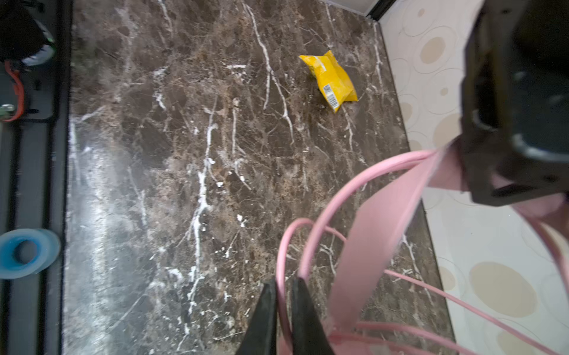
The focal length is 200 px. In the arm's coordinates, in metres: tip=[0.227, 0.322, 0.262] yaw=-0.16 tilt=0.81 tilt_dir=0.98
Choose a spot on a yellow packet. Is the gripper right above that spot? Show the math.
Yellow packet: at (330, 80)
Where the gripper would land: (282, 289)
Gap right in the picture ≈ 0.190 m
Gap up in the picture ≈ 0.302 m
Picture right, in the arm's axes = (cos(yaw), sin(yaw)) = (cos(-0.16), sin(-0.16)) = (0.987, -0.159)
Picture up, in the arm's axes = (-sin(yaw), cos(yaw)) = (0.159, 0.987)
Move = gap right × picture right + gap up × picture up = 0.190 × (0.987, -0.159) + 0.302 × (0.159, 0.987) = (0.236, 0.268) m
Goal = tip + move = (0.227, 0.322) + (0.236, 0.268) = (0.463, 0.590) m
Distance to move = √(0.236² + 0.268²) = 0.357 m
Lined up (within 0.02 m)? 0.357 ≥ 0.02, so no
